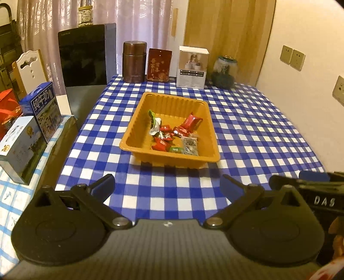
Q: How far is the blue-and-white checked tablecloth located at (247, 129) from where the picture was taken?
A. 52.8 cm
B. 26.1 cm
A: A. 52.8 cm
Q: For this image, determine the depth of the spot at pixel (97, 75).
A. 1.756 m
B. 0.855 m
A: B. 0.855 m
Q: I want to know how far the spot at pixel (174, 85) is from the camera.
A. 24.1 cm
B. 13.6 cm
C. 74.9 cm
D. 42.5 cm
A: C. 74.9 cm
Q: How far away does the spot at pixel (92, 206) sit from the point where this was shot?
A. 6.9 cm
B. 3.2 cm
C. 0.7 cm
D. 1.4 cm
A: A. 6.9 cm
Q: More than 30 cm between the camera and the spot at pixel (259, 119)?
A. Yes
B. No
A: A. Yes
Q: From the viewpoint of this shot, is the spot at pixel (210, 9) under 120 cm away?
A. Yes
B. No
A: A. Yes
